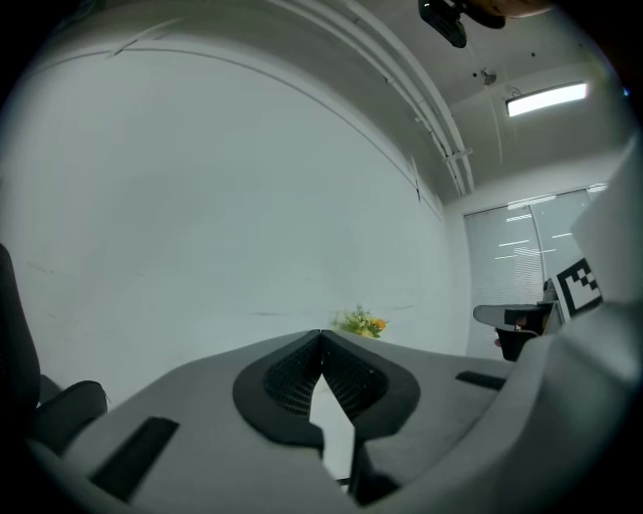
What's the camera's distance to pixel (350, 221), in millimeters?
Looks like 646 mm.
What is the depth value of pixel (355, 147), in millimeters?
It's 773 mm away.
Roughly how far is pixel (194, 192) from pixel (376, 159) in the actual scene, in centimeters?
104.0 cm or so.
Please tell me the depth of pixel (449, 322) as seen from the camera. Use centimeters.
Somewhere near 148.1 cm.
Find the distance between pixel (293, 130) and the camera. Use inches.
Roughly 21.1 in from the viewpoint.
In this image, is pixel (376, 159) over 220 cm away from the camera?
no
